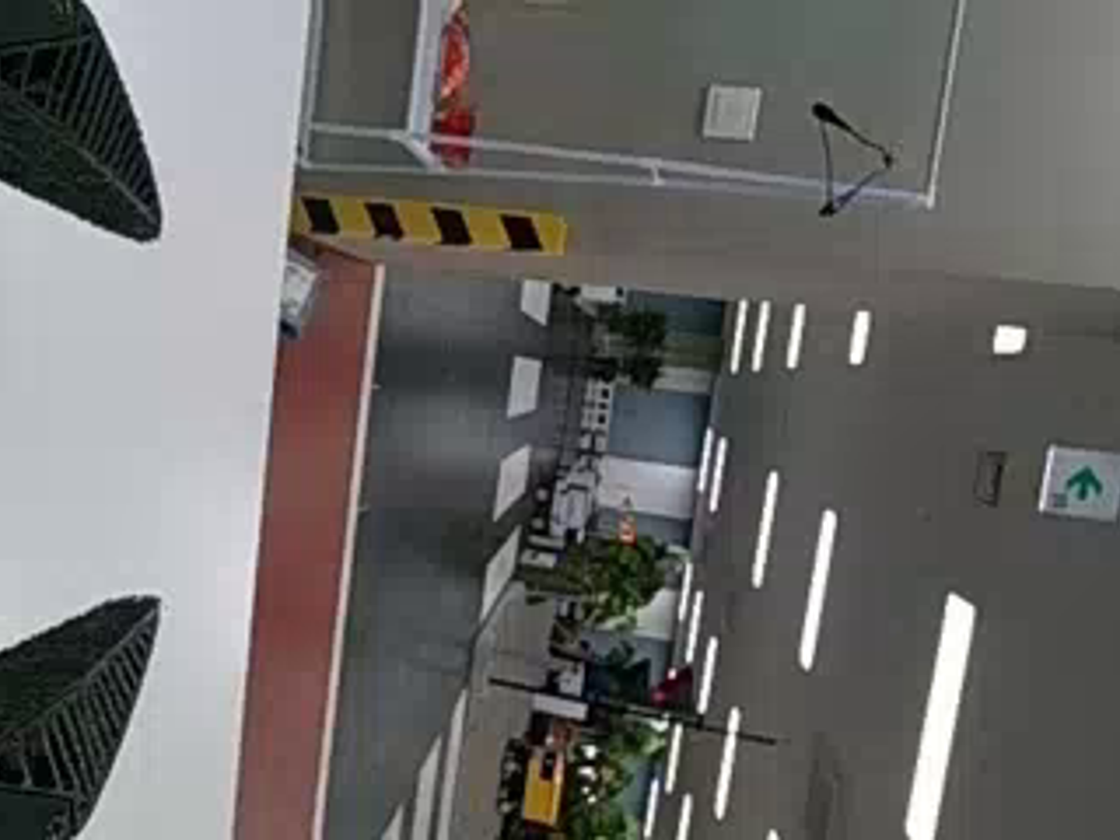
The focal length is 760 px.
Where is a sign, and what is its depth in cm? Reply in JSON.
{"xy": [1086, 474], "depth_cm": 246.8}
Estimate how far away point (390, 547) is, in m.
3.80
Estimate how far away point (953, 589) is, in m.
3.65
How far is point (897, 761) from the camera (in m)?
3.98
